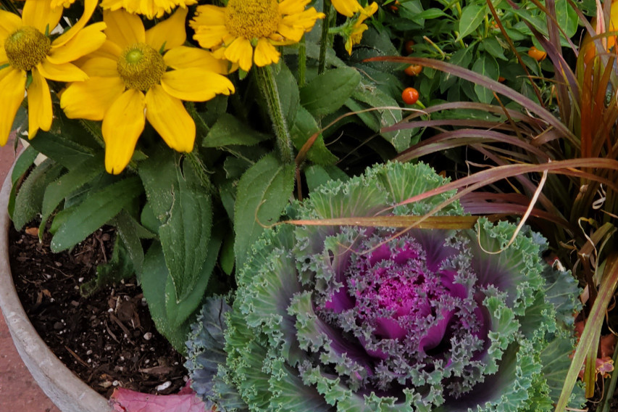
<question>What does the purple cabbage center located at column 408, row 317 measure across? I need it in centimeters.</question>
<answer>11.0</answer>
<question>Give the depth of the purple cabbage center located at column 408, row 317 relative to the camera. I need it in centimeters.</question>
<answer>92.3</answer>
